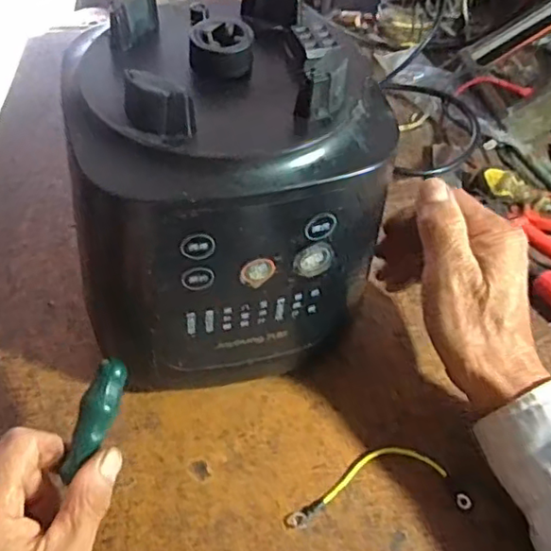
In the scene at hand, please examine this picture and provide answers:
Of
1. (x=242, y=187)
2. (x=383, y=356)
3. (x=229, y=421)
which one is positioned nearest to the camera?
(x=242, y=187)

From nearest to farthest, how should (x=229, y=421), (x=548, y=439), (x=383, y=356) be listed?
1. (x=548, y=439)
2. (x=229, y=421)
3. (x=383, y=356)

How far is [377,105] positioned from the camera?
32.7cm

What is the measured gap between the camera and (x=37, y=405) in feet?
1.32

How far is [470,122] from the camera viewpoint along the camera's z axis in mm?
598

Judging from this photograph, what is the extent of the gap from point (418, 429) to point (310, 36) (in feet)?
0.85

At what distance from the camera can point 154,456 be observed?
388 millimetres

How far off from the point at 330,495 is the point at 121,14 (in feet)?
1.00

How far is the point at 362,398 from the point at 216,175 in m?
0.22

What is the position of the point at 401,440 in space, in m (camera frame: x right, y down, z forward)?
(0.078, 0.106, 0.419)

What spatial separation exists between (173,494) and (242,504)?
4.2cm

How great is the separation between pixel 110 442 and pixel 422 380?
0.22 m

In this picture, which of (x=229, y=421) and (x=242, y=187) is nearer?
(x=242, y=187)

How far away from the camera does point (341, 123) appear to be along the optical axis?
0.31 meters

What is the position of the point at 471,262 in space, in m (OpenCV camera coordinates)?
(0.106, -0.009, 0.357)

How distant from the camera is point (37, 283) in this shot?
46.1 centimetres

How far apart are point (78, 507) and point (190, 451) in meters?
0.09

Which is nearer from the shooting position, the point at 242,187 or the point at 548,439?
the point at 242,187

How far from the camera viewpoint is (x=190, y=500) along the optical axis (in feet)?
1.23

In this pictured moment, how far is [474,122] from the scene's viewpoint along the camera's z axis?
59.2cm

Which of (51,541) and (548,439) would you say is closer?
(51,541)

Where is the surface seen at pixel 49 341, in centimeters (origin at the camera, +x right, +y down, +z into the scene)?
(-16.7, 4.8, 43.2)

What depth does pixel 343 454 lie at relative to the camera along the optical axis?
1.332 feet
